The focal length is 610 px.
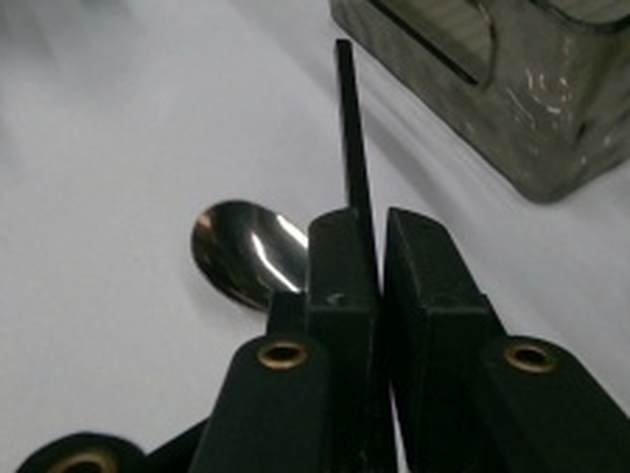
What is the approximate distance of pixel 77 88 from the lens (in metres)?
0.290

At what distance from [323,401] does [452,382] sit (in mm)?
21

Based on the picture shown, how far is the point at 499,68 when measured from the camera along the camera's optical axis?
0.196m

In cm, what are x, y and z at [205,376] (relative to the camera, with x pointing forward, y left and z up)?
(19.7, 3.5, -4.5)

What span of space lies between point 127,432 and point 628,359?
0.502 feet

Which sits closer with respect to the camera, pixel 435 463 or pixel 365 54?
pixel 435 463

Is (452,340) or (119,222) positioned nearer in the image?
(452,340)

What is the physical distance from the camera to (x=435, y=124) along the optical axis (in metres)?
0.247

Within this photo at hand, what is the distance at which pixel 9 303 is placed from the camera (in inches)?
8.73

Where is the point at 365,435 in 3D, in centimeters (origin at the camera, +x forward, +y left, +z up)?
(7.8, -0.6, -2.5)

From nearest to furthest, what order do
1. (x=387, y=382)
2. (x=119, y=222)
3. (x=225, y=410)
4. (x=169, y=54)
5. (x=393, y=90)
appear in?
1. (x=225, y=410)
2. (x=387, y=382)
3. (x=119, y=222)
4. (x=393, y=90)
5. (x=169, y=54)

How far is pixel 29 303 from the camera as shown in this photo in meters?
0.221

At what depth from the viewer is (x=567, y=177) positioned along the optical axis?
208 millimetres

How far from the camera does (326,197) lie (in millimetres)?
233

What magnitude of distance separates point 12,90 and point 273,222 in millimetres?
171

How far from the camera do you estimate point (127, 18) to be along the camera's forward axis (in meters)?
0.319

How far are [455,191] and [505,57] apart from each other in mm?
54

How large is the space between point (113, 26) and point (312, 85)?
0.123 meters

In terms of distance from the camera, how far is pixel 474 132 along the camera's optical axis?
0.229 metres

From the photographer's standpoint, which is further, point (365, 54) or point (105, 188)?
point (365, 54)

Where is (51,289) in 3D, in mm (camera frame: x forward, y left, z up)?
(223, 97, -19)

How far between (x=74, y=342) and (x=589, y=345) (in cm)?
16.8

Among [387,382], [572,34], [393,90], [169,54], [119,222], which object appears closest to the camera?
[387,382]
